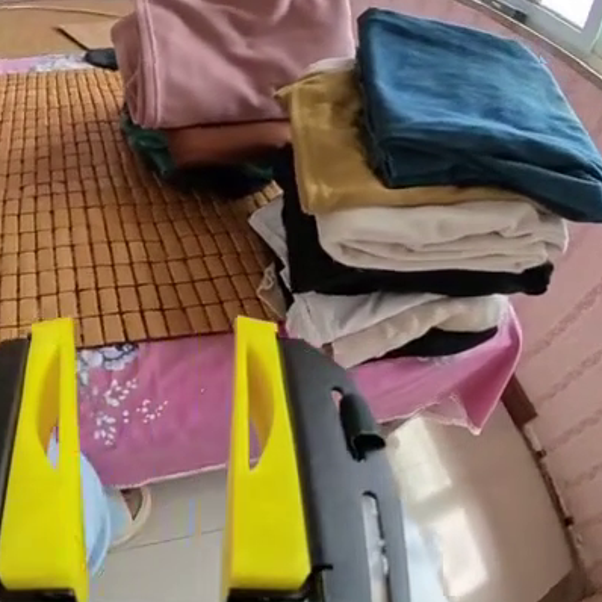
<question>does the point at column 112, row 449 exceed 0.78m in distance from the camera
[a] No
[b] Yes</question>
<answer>a</answer>
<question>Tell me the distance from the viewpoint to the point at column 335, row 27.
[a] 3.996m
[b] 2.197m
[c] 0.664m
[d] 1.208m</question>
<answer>c</answer>
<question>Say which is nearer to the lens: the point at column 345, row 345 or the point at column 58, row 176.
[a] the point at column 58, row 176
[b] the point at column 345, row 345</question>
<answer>b</answer>
